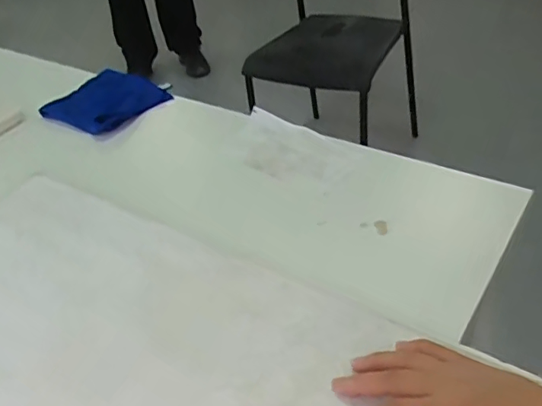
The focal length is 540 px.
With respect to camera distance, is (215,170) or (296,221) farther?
(215,170)

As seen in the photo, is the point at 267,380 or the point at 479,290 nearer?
the point at 267,380

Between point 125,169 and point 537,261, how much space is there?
171.0 cm

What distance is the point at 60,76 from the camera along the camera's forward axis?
35.03 inches

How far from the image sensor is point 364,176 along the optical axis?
60.6 centimetres

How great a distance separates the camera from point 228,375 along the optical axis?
1.364ft

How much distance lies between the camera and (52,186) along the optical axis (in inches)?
25.16

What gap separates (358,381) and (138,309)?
0.203m

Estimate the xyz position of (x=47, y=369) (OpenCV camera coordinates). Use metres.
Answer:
(-0.184, 0.137, 0.446)

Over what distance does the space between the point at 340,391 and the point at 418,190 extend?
0.889 feet

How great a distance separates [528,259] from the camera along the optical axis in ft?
6.375

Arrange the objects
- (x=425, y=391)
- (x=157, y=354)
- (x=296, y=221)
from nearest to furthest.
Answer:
(x=425, y=391) < (x=157, y=354) < (x=296, y=221)

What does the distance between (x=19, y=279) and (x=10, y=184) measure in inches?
8.00

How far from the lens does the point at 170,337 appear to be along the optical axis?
0.447 meters

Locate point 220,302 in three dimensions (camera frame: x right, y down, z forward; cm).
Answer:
(-4.4, 8.6, 47.1)

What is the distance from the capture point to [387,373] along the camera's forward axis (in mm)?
379

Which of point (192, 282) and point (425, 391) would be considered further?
point (192, 282)

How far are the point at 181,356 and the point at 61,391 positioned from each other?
0.098 meters

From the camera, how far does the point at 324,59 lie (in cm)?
169.5

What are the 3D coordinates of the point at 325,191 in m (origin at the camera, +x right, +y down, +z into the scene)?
(0.060, -0.013, 0.594)

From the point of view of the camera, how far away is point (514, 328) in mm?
2016

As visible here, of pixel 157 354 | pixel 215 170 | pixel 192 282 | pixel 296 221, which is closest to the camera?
pixel 157 354

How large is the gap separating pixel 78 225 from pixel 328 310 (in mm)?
280
